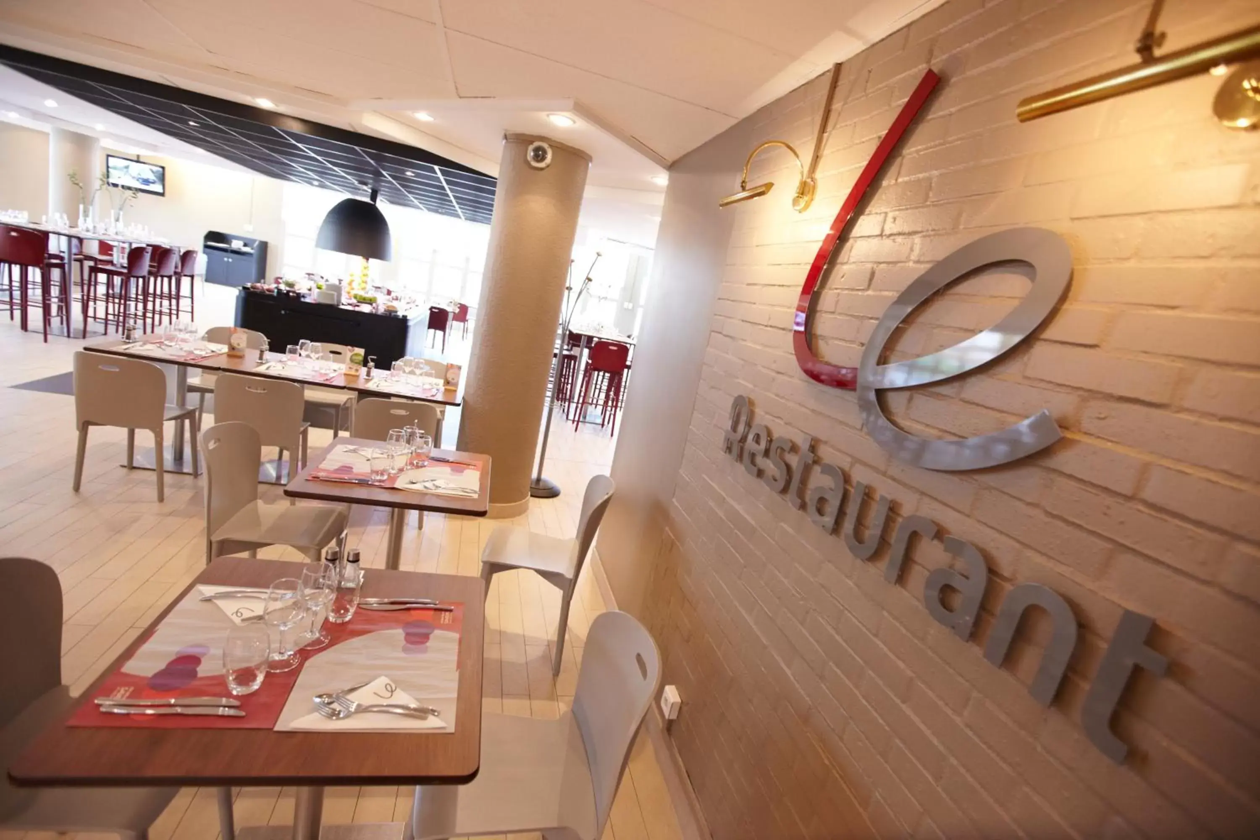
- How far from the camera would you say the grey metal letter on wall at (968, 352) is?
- Around 39.9 inches.
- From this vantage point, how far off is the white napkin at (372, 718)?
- Around 40.5 inches.
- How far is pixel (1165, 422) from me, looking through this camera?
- Around 30.9 inches.
